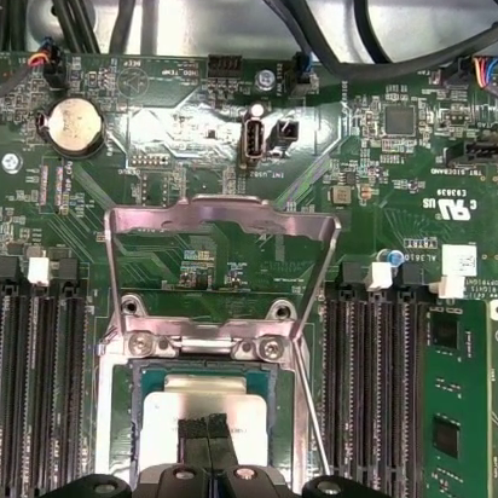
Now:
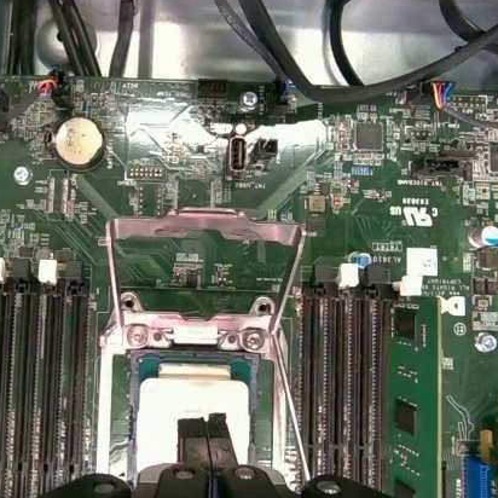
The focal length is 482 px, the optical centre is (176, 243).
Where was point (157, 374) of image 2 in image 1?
[163, 387]
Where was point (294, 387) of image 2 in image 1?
[317, 401]
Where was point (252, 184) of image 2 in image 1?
[268, 173]
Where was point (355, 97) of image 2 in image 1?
[385, 75]
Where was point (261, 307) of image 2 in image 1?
[280, 311]
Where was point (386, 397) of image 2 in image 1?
[421, 413]
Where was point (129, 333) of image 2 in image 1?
[132, 340]
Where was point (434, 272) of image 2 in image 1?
[473, 272]
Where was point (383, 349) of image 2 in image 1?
[418, 359]
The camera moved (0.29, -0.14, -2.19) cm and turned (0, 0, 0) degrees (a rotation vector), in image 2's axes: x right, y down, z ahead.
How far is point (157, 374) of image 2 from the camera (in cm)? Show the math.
Same point in image 1: (163, 387)
Lens distortion: small
Without the rotation = (163, 387) rotated by (0, 0, 0) degrees = (163, 387)
Parallax in y = 387 - 374 = 13 px
Pixels from centre = 387 - 243 = 144 px
Depth = (focal length * move down - pixels from centre * move ahead) / parallax = (482 * (-0.14) - 144 * (-2.19)) / 13 = (-67.48 - (-315.36)) / 13 = 247.88 / 13 = 19.1 cm
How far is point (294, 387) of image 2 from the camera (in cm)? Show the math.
Same point in image 1: (317, 401)
Lens distortion: small
Without the rotation = (317, 401) rotated by (0, 0, 0) degrees = (317, 401)
Parallax in x = 317 - 294 = 23 px
Pixels from centre = 317 - 176 = 141 px
Depth = (focal length * move right - pixels from centre * move ahead) / parallax = (482 * 0.29 - 141 * (-2.19)) / 23 = (139.78 - (-308.79)) / 23 = 448.57 / 23 = 19.5 cm
